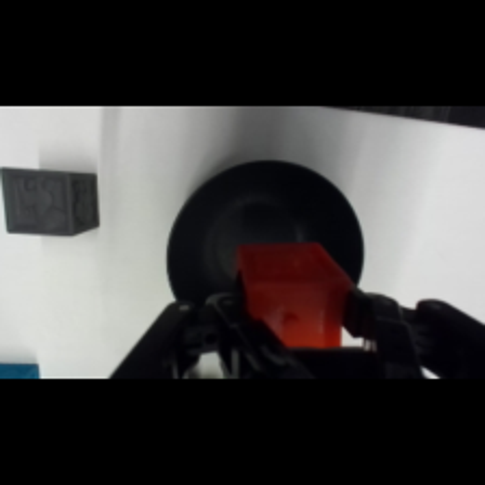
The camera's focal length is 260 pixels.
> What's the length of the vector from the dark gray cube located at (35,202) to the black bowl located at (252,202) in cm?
19 centimeters
